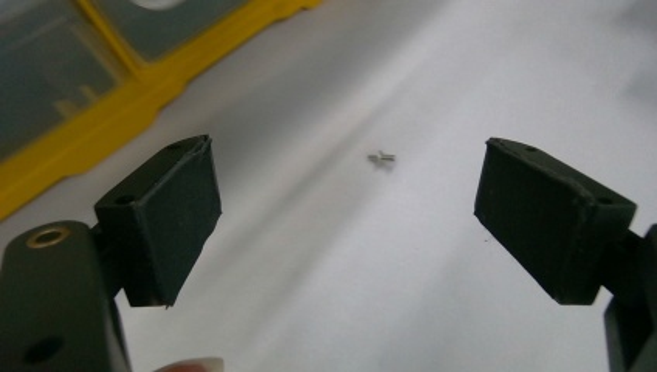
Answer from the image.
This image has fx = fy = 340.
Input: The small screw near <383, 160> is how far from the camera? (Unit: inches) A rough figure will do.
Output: 8
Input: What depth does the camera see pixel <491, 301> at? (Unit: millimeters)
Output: 185
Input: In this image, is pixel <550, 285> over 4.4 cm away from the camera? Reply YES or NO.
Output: YES.
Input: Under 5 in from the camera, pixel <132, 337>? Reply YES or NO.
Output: NO.
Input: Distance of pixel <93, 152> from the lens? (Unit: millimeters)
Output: 191
